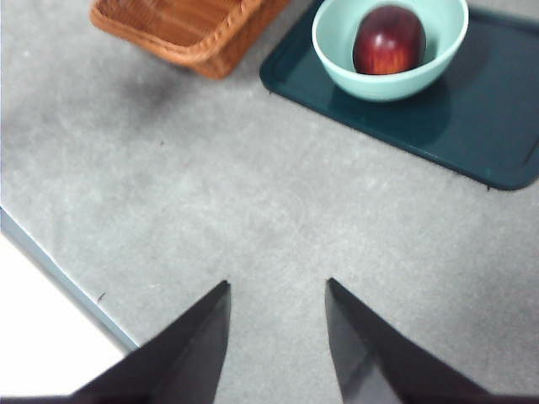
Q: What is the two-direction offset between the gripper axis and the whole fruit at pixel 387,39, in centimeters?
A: 8.7 cm right, 8.2 cm up
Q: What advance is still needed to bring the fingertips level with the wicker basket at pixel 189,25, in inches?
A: 15.1 in
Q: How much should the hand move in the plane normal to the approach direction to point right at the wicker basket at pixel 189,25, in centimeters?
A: 10.1 cm left, 10.2 cm up
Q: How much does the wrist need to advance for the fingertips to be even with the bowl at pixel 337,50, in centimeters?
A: 26.5 cm
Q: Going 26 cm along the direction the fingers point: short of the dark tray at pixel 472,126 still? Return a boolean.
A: false
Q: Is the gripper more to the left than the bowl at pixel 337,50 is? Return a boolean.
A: true
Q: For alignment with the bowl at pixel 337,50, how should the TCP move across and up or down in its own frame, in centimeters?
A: 5.5 cm right, 7.4 cm up
